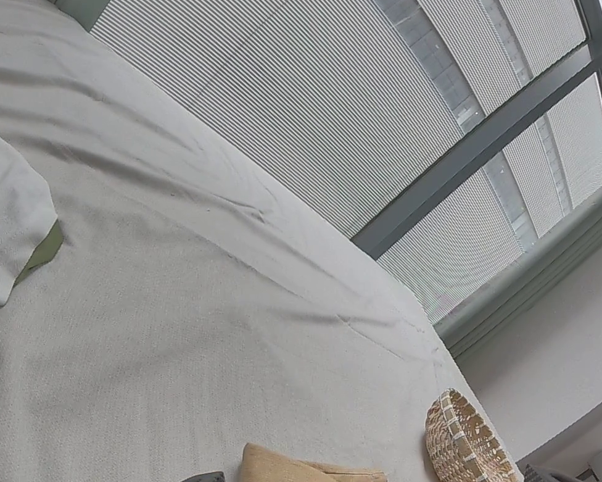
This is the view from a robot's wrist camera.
If you measured straight from the point at <387, 369> to the point at <564, 427> with a ruler, what would you get? Answer in m. Format: JSON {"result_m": 1.57}
Work out how far the point at <408, 91> is from the camera's viewpoint. Answer in m. Format: JSON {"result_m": 1.21}
Which is nearer in depth, the point at <377, 141> or the point at <387, 369>? Format: JSON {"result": "point at <387, 369>"}
Any idea how far the point at <98, 237> is from the point at <331, 174>? Answer in m. Format: JSON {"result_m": 1.09}
Which lies at a shorter distance from the camera: the point at <551, 200> or the point at <98, 237>? Format: JSON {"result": "point at <98, 237>"}
